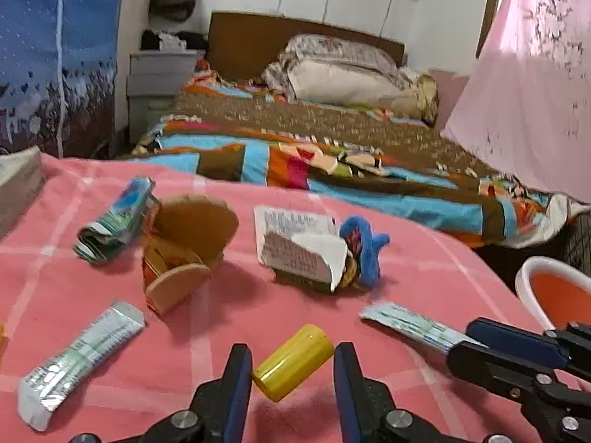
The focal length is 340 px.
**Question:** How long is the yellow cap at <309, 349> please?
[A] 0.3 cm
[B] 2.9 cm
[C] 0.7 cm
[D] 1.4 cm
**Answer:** [B] 2.9 cm

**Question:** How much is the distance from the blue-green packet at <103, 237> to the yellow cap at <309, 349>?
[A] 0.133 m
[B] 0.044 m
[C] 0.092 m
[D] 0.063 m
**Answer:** [A] 0.133 m

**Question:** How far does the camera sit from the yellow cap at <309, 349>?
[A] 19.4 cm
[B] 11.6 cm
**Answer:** [B] 11.6 cm

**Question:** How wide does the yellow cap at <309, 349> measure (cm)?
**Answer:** 1.4 cm.

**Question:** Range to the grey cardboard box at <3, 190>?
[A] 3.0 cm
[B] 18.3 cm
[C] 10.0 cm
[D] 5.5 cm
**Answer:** [B] 18.3 cm

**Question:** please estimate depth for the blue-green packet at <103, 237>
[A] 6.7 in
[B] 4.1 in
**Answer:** [A] 6.7 in

